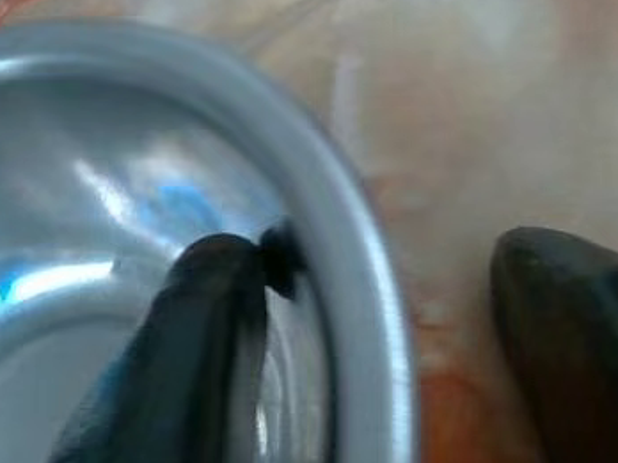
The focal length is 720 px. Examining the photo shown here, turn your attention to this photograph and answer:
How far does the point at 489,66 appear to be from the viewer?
0.426 ft

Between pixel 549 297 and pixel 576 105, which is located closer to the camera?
pixel 549 297

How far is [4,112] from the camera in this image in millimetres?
119

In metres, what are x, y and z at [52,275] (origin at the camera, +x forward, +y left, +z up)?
(0.137, 0.049, -0.008)

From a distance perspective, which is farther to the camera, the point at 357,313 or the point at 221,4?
the point at 221,4

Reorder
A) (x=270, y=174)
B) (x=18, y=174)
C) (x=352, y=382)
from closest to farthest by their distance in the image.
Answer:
(x=352, y=382) → (x=270, y=174) → (x=18, y=174)

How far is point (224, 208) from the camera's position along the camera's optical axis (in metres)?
0.121

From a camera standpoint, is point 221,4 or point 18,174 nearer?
point 18,174

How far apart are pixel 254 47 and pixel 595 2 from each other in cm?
7.1

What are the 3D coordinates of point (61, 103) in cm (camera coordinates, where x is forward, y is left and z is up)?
(11.7, 4.1, 2.1)

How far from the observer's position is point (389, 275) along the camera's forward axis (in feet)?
0.288

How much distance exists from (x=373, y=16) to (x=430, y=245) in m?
0.059

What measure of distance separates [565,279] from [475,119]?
47 millimetres

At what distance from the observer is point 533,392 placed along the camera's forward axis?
3.71 inches

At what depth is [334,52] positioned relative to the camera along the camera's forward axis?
14.7 cm

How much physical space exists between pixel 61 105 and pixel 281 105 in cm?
3.8

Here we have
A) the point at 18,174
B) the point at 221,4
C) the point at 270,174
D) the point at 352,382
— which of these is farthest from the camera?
the point at 221,4

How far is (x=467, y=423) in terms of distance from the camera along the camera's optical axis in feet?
0.316

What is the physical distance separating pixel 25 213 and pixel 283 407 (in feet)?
0.195

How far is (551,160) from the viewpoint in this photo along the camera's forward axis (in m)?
0.115

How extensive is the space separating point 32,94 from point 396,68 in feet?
0.219

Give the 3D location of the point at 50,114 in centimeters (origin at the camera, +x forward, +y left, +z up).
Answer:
(11.9, 4.3, 2.0)

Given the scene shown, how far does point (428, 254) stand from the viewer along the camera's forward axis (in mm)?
113
